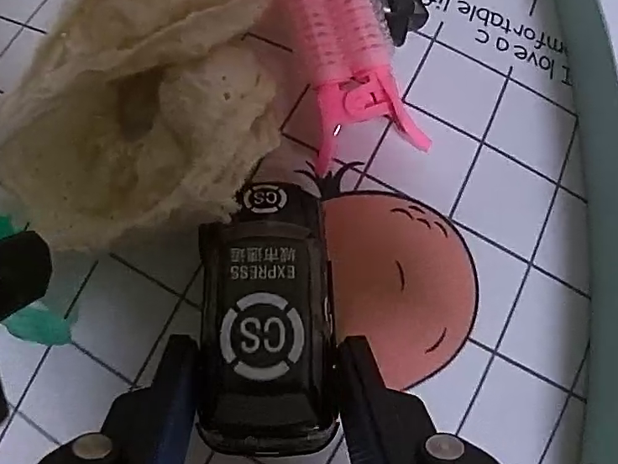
Question: 1 cm wide hole, the black toy car pass or not
Answer: no

Question: I'd like the distance from the camera to the black toy car.
Answer: 10.5 cm

Question: The black toy car, length end to end?
Answer: 6.5 cm

